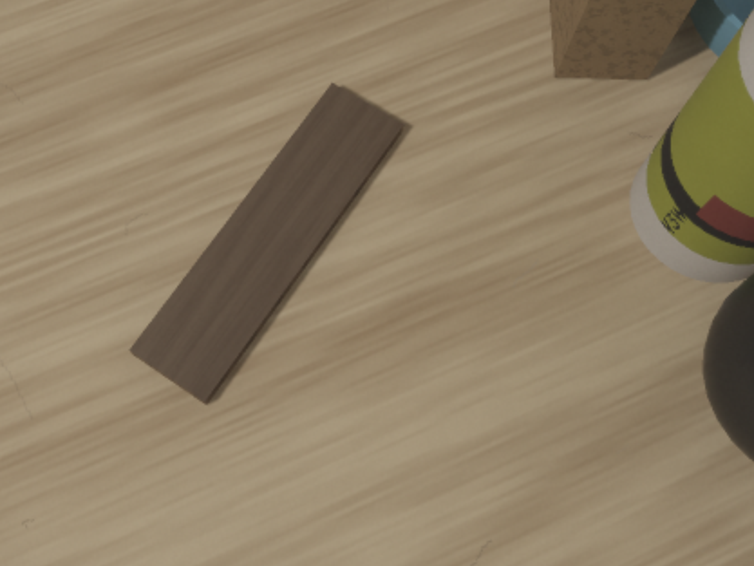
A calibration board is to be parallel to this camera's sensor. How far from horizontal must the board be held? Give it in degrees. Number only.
19

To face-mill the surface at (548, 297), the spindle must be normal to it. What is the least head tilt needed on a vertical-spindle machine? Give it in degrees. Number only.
0

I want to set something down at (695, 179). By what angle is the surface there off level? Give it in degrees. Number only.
90

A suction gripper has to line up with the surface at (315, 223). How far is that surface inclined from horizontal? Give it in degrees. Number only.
1

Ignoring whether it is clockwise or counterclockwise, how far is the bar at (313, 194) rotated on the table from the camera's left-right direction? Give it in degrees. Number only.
57

